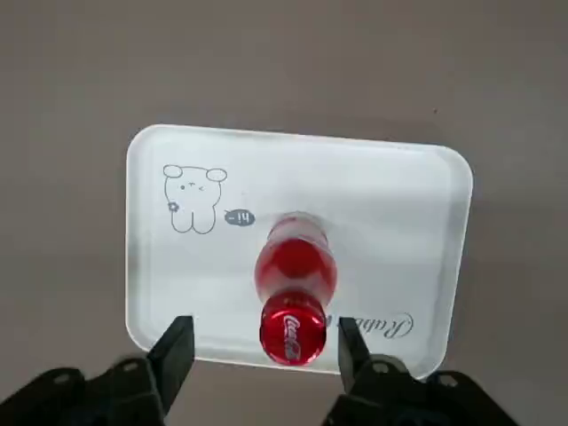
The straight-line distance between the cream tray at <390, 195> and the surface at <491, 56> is 14.5 centimetres.
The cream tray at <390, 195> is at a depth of 31.0 centimetres.
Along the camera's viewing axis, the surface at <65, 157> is 32.3 centimetres out.
